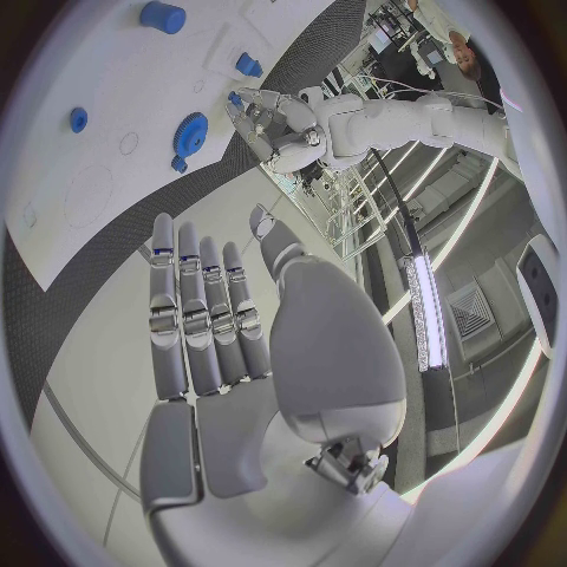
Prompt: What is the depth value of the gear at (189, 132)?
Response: 17.4 centimetres or so.

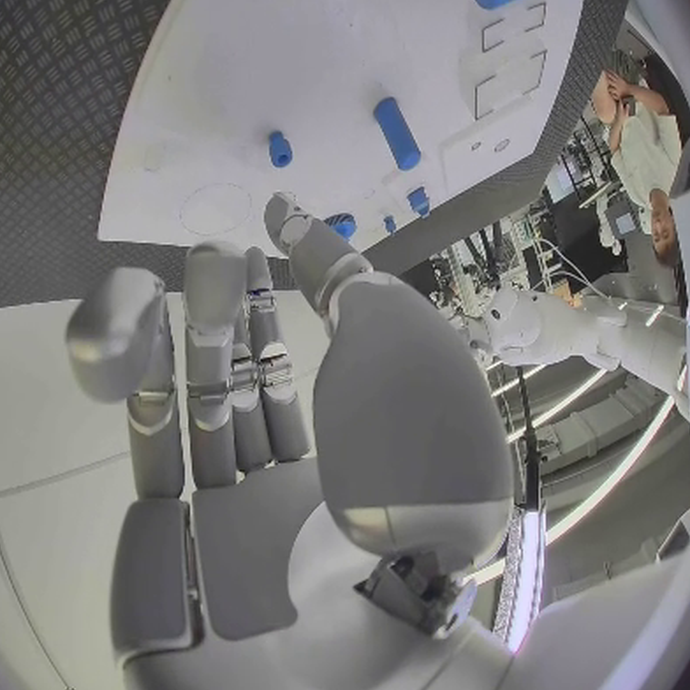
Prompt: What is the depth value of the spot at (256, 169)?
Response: 15.2 centimetres or so.

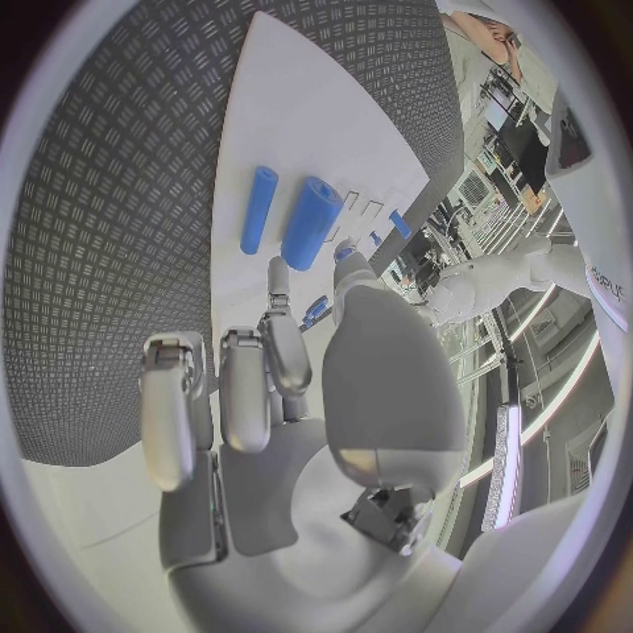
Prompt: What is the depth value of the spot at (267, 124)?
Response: 7.4 centimetres or so.

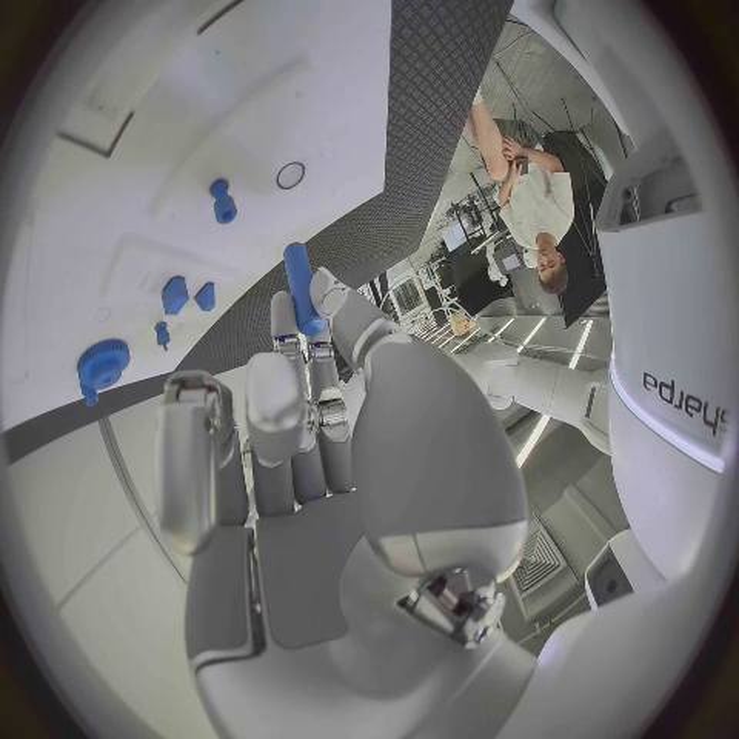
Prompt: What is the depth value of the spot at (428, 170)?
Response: 21.2 centimetres or so.

